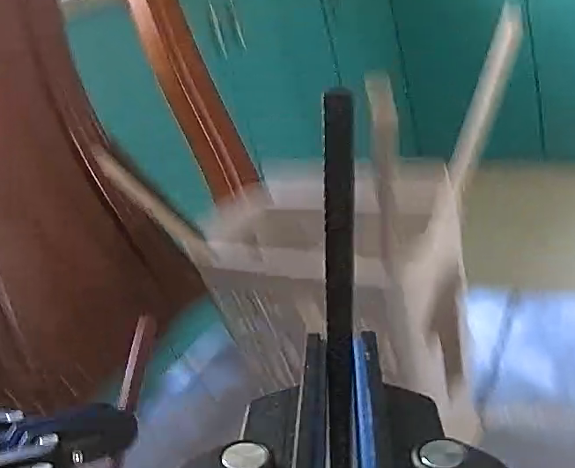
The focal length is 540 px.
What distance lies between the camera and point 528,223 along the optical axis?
1326 millimetres

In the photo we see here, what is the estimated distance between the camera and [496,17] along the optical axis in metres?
1.370

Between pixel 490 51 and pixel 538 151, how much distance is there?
33.3cm

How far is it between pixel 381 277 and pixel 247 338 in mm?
122

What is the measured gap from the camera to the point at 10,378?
30.1 centimetres

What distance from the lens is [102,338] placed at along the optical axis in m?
0.357

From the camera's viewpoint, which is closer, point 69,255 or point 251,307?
point 251,307

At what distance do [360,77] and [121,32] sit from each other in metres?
0.771

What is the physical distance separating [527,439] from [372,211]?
0.169m

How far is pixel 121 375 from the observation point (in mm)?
363

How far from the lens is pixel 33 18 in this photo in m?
0.331

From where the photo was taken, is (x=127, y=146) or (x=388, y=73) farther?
(x=388, y=73)

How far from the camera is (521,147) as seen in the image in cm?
152.1

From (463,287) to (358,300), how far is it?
0.205 feet

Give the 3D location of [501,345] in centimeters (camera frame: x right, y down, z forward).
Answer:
(15.5, 8.3, 37.0)

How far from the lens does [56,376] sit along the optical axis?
327 millimetres

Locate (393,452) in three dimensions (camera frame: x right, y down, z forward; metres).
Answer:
(0.017, 0.036, 0.084)

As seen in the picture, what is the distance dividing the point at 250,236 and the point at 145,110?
63.1 centimetres

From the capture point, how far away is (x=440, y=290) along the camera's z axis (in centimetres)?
24.3

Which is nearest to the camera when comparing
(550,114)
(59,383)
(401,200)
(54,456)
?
(54,456)

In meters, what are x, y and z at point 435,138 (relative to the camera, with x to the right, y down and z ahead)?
(0.472, -0.305, 1.681)

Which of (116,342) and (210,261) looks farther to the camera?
(116,342)

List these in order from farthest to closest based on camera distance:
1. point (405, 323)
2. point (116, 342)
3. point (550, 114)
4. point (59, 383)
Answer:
point (550, 114) → point (116, 342) → point (59, 383) → point (405, 323)
